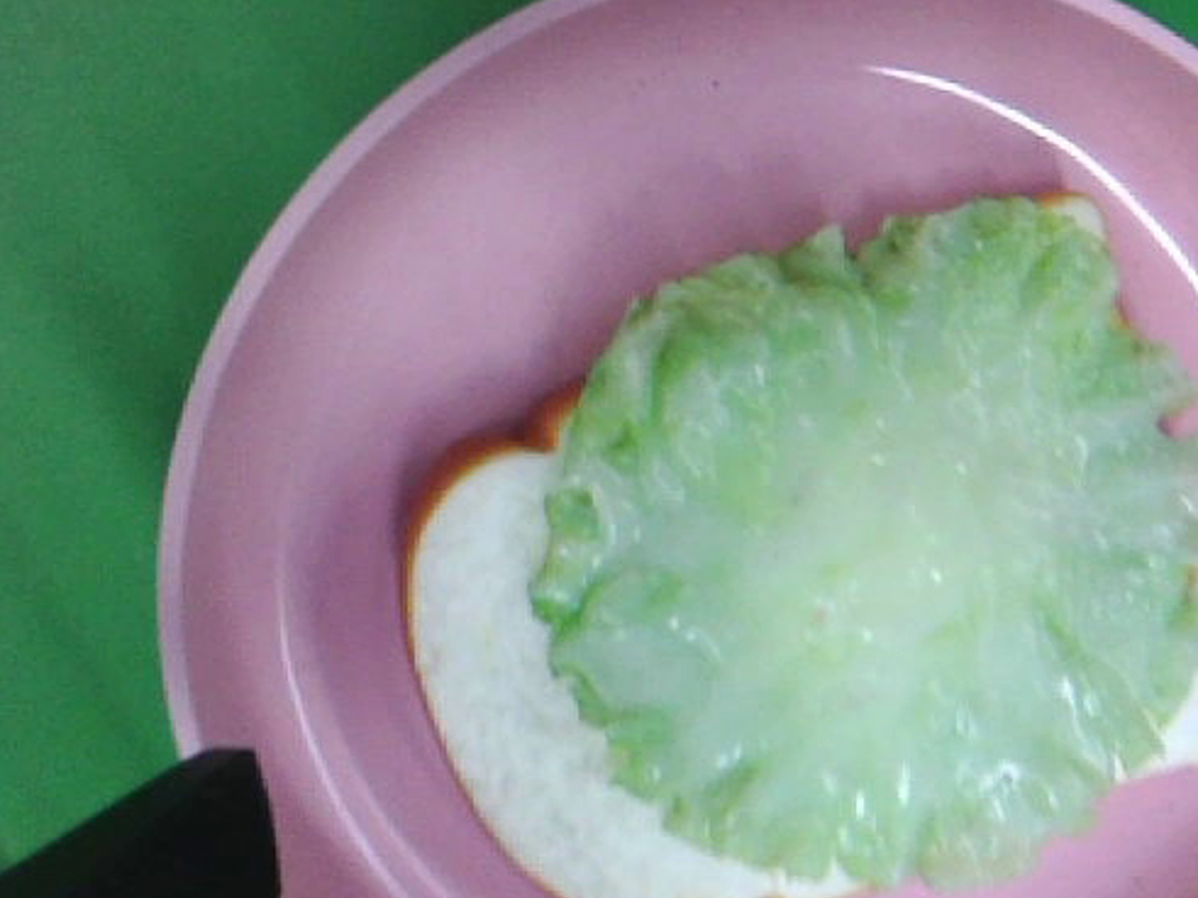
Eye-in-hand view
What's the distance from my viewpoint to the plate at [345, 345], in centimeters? ~18.9 centimeters
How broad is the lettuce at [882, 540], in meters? ~0.114 meters
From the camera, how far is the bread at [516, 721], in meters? ~0.194 meters
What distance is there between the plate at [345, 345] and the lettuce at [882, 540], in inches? ~3.6 inches
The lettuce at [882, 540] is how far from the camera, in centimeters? ~19.5 centimeters
